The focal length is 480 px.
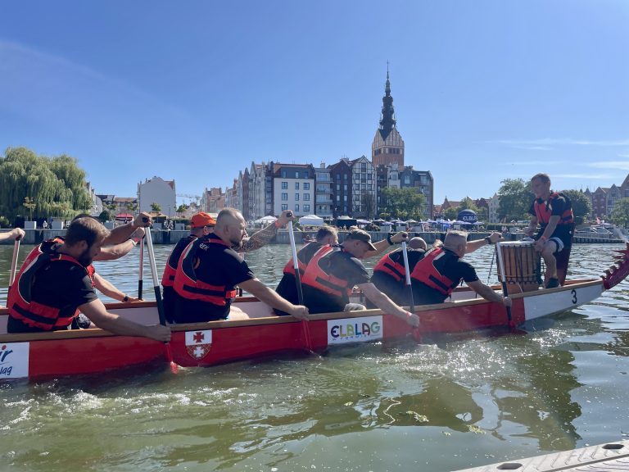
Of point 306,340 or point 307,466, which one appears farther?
point 306,340

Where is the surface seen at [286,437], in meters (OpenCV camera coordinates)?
(-0.23, 1.64, 3.87)

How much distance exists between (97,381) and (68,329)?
638 millimetres

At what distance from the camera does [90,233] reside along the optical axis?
4527mm

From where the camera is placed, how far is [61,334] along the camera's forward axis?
15.7 feet

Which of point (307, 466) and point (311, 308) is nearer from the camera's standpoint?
point (307, 466)

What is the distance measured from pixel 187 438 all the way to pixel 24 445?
48.3 inches

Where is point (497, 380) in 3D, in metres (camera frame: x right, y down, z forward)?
(2.05, 1.62, 5.34)

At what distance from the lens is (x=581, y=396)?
194 inches

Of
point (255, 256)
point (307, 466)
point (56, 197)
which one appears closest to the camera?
point (307, 466)

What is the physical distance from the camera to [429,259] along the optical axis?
286 inches

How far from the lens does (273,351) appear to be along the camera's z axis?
19.6ft

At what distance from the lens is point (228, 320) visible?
5.57 metres

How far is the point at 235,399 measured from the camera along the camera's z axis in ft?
15.4

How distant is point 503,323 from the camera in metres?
7.98

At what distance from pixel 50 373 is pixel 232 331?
1.90m

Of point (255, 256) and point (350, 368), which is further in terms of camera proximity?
point (255, 256)

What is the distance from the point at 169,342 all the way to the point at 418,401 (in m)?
2.72

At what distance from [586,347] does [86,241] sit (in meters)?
6.79

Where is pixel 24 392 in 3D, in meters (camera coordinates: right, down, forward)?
(-2.82, 1.52, 4.63)

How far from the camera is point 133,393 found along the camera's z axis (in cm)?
472

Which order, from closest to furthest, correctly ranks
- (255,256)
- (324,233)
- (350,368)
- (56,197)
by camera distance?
(350,368) < (324,233) < (255,256) < (56,197)

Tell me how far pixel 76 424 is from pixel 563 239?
28.3 feet
